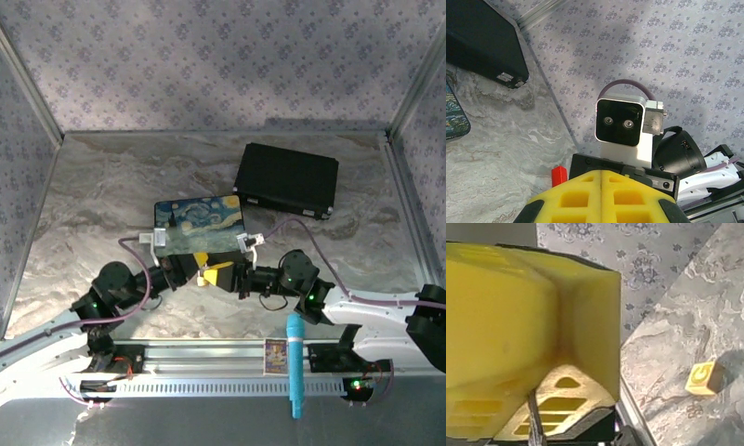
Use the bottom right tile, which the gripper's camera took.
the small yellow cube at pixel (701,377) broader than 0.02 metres yes
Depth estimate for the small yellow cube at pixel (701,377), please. approx. 17 inches
